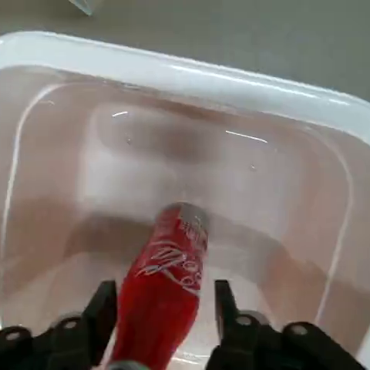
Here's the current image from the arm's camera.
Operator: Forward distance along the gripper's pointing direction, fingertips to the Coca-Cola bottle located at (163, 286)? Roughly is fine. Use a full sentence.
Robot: The along-axis distance from the fingertips to the Coca-Cola bottle located at (163, 286) works out to 9 millimetres.
